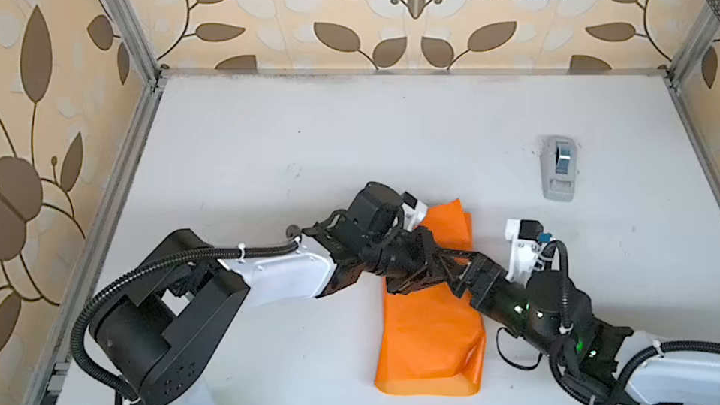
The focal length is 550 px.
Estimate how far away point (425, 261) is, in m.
0.759
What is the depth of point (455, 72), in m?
1.255
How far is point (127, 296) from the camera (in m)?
0.486
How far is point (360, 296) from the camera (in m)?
0.884
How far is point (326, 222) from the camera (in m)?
0.741
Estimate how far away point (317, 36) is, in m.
1.196
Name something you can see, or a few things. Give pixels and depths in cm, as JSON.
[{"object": "white tape dispenser", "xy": [558, 153], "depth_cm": 102.6}]
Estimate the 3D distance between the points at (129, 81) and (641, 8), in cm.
108.8
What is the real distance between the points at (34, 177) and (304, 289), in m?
0.545
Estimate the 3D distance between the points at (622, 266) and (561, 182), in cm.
17.1
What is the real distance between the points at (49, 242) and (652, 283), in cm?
99.5
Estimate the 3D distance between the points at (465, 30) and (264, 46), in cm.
43.7
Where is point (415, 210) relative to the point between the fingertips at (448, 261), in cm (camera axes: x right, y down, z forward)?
-4.7, -7.1, 3.4
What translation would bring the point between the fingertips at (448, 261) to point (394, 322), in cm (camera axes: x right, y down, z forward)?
-8.1, 8.7, -1.3
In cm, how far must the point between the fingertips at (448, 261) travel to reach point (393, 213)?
15.5
